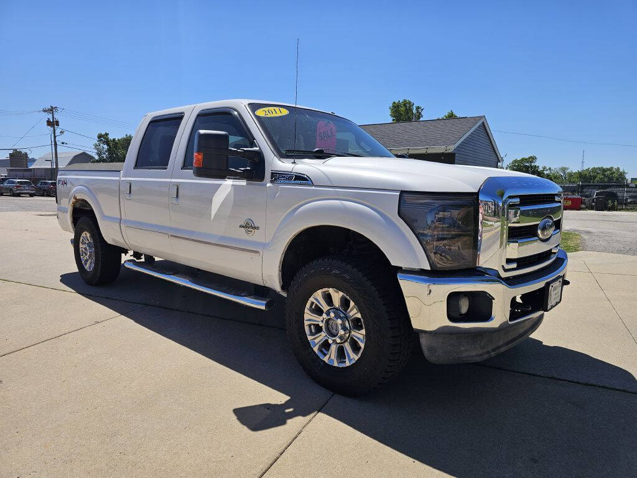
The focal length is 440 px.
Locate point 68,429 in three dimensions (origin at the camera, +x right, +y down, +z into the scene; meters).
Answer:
(-1.39, 1.06, 2.45)

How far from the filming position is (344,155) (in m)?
3.58

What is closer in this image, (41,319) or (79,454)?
(79,454)

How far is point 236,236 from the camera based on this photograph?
136 inches

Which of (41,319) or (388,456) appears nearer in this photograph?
(388,456)

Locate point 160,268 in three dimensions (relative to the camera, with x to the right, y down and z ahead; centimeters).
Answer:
(-166, 31, 461)

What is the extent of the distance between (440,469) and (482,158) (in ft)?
80.2

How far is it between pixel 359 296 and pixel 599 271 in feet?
19.6

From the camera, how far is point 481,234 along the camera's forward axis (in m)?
2.44

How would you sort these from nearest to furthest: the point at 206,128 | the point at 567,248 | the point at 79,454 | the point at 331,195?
the point at 79,454, the point at 331,195, the point at 206,128, the point at 567,248

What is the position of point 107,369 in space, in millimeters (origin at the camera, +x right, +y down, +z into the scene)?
(-1529, 947, 3189)

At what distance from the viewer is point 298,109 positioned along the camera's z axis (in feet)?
13.0

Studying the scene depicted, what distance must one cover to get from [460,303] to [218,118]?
2623 mm

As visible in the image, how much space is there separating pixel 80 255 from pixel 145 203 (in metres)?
1.92

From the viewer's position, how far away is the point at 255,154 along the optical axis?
10.7 ft

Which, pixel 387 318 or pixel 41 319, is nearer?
pixel 387 318

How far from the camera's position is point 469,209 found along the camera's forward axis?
96.6 inches

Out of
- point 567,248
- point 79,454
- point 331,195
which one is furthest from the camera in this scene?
point 567,248

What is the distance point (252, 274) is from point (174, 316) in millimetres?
1494

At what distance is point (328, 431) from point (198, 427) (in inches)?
28.9

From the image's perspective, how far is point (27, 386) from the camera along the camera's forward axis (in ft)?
9.60

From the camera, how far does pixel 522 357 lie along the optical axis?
11.8 feet

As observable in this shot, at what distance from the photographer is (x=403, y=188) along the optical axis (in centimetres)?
252
